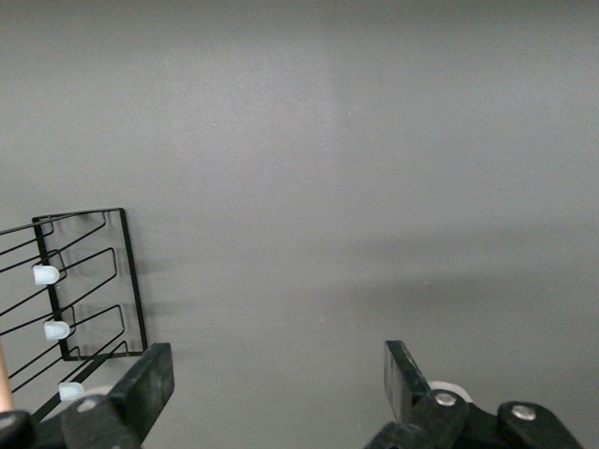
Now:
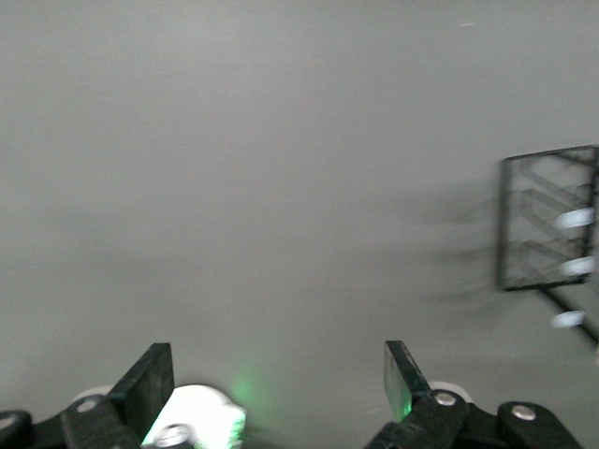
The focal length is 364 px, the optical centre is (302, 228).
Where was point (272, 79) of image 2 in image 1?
[413, 151]
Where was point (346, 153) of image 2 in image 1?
[497, 225]
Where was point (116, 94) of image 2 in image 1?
[234, 179]
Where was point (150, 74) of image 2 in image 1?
[274, 154]
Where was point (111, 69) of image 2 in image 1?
[231, 152]
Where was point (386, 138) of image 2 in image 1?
[541, 205]
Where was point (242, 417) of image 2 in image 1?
out of view
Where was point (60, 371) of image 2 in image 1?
out of view
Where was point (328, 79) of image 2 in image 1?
[476, 146]
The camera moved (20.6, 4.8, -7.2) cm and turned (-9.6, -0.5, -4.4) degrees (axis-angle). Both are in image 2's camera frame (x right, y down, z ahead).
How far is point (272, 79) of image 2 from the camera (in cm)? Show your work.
Match in image 1: (413, 151)
Lens distortion: small
Corrected for the turn = (413, 151) rotated by (9.6, 0.5, 4.4) degrees = (430, 94)
Shift in x = 430 − 272 = 158 px
Pixels from centre = 430 − 302 = 128 px
Depth = (focal length × move right − pixels from centre × move ahead) / shift = (364 × 20.6 − 128 × (-7.2)) / 158 = (7498.4 − (-921.6)) / 158 = 8420 / 158 = 53.3 cm
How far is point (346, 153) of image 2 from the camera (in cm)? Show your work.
Match in image 1: (497, 225)
Lens distortion: small
Corrected for the turn = (497, 225) rotated by (9.6, 0.5, 4.4) degrees = (506, 179)
Shift in x = 506 − 346 = 160 px
Pixels from centre = 506 − 302 = 204 px
Depth = (focal length × move right − pixels from centre × move ahead) / shift = (364 × 20.6 − 204 × (-7.2)) / 160 = (7498.4 − (-1468.8)) / 160 = 8967.2 / 160 = 56.0 cm
